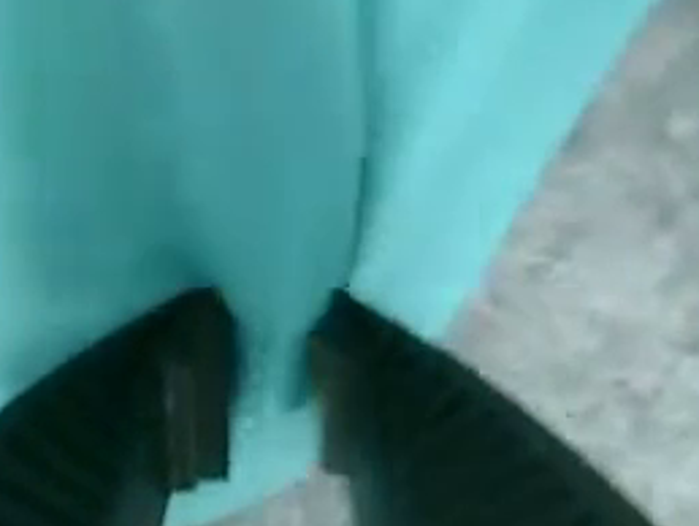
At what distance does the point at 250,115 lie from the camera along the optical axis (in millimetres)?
116

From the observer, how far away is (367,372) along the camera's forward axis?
0.115m

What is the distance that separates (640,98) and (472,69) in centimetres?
1.6

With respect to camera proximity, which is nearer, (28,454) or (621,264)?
(28,454)

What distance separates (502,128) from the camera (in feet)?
0.370

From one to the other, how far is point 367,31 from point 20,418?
0.046 m

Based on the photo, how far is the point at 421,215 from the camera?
0.391ft

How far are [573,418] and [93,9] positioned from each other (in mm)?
74

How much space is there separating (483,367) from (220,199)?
3.7 centimetres

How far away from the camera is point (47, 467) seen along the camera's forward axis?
10.3 cm

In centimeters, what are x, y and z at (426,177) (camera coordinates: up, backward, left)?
(0.8, -11.7, -0.7)

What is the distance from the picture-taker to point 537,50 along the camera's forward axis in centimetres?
10.8

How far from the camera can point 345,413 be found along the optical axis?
118 millimetres

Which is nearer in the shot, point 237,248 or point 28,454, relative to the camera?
point 28,454

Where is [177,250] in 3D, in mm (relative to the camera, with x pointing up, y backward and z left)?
(1, -126, 18)

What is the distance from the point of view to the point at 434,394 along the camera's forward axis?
0.366 feet

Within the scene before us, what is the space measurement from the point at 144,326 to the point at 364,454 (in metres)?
0.027

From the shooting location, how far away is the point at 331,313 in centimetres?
12.4

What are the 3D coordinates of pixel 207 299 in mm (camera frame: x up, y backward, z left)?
(-4, -126, 15)

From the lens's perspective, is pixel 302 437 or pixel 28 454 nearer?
pixel 28 454
